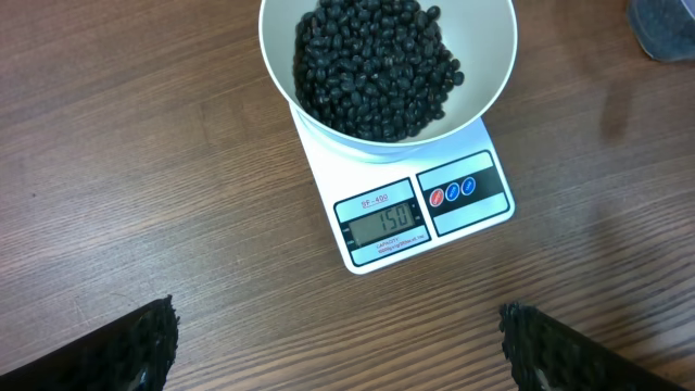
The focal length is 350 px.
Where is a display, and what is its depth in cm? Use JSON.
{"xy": [370, 228], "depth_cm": 28.9}
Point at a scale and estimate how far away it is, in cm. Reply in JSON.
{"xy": [406, 204], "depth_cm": 29.1}
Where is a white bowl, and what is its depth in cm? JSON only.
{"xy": [476, 22], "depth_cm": 26.2}
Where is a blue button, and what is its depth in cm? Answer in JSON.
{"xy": [469, 184], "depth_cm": 29.5}
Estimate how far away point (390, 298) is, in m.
0.297
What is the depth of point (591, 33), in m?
0.346
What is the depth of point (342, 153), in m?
0.286
